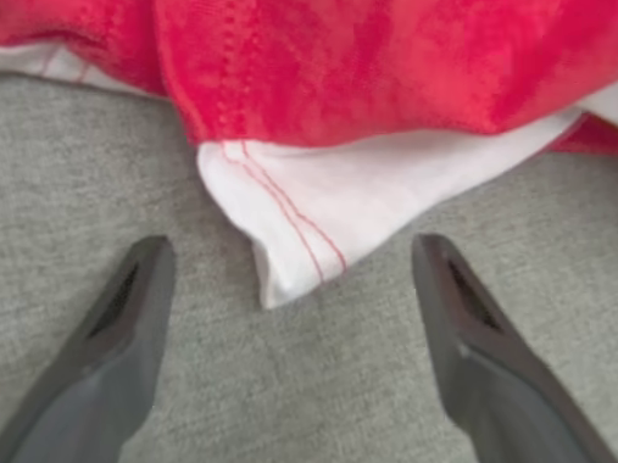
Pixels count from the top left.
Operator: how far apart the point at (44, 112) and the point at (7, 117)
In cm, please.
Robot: ~0.6cm.
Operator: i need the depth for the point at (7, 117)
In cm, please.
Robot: ~9.7cm.
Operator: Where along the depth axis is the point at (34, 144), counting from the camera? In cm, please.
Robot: ~9.9cm.
